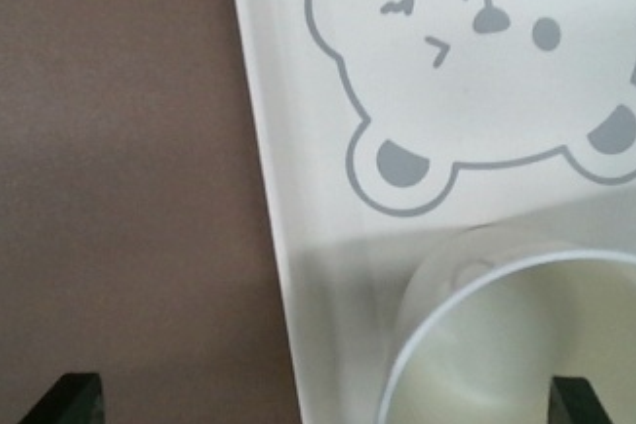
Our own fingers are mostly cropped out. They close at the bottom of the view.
tool tip to the white cup near (508, 309), distance please Answer: approx. 3.0 in
